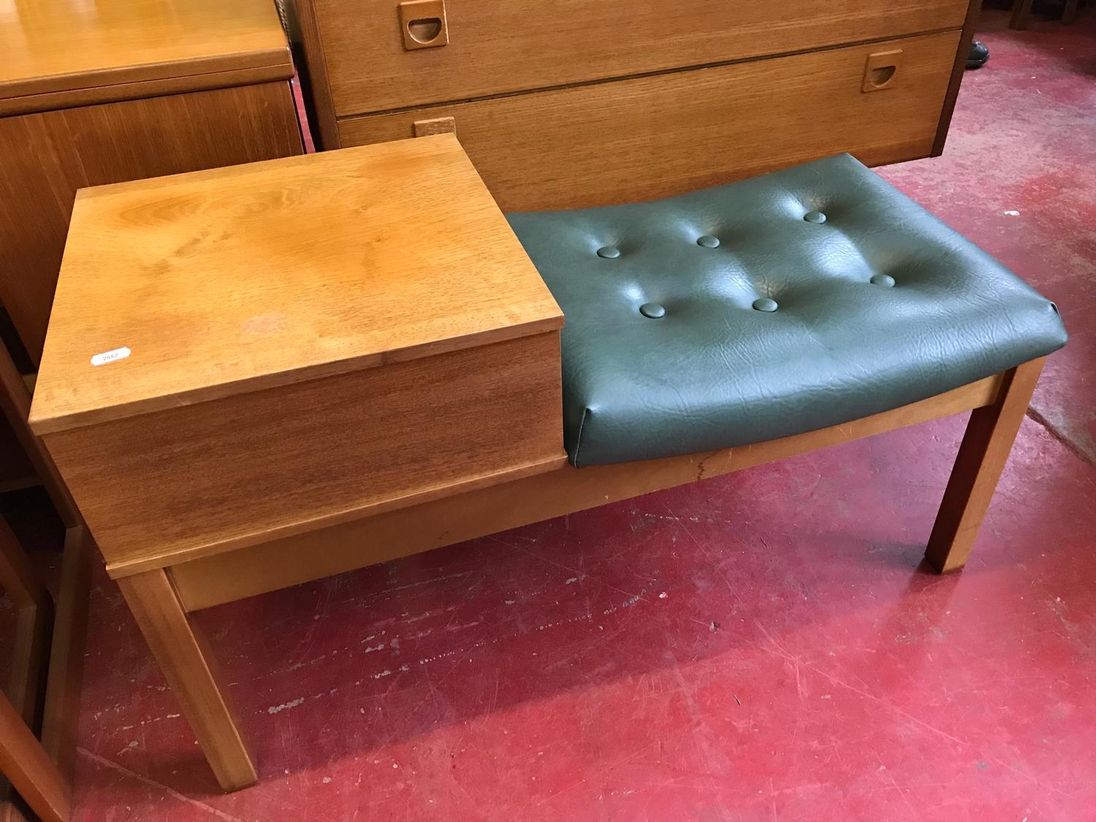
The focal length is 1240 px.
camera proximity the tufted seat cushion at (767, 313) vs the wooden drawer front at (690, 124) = tufted seat cushion
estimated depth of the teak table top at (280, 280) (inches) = 39.6
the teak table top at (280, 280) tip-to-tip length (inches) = 15.0
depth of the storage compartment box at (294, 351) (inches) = 36.8
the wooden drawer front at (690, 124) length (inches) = 27.3
